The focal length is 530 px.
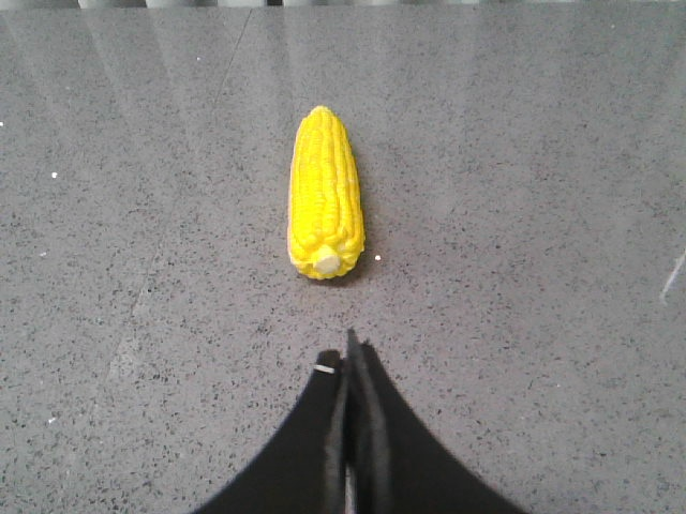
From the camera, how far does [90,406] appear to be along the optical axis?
289mm

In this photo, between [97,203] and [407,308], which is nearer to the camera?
[407,308]

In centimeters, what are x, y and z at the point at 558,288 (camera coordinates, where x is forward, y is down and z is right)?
(33.7, 2.8, 13.9)

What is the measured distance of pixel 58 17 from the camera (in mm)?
653

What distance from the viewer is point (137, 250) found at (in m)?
0.370

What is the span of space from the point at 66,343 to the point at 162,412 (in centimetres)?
8.2

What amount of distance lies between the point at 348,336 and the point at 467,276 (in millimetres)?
91

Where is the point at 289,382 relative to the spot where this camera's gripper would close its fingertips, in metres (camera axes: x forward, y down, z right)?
(0.179, 0.045, -0.031)

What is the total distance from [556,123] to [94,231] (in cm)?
38.8

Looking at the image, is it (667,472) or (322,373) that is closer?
(322,373)

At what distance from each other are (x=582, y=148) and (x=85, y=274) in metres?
0.393

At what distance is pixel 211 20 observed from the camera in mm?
636

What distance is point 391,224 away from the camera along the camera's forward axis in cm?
38.3

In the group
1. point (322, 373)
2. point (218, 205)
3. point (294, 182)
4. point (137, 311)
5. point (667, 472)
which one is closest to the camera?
point (322, 373)

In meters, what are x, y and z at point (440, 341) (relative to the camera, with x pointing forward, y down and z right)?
(0.312, 0.057, 0.059)

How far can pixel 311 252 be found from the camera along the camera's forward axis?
0.320m

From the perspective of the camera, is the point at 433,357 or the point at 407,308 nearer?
the point at 433,357

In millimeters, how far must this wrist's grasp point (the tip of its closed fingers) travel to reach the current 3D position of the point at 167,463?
191

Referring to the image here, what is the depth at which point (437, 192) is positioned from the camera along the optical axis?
40.6 cm

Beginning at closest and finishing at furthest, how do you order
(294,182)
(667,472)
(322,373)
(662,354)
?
1. (322,373)
2. (667,472)
3. (662,354)
4. (294,182)

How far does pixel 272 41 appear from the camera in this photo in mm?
595

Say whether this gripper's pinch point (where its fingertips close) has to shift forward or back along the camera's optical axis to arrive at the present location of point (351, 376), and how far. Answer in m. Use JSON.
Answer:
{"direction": "back", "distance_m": 0.019}

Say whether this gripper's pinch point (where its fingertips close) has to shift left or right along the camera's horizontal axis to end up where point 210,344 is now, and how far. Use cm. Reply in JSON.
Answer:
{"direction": "left", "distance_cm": 8.0}

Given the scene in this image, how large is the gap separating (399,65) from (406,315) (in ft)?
1.045

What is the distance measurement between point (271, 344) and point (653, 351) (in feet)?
0.719

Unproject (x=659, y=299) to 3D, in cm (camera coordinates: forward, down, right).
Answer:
(32.9, 3.4, 19.7)

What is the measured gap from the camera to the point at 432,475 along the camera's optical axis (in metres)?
0.068
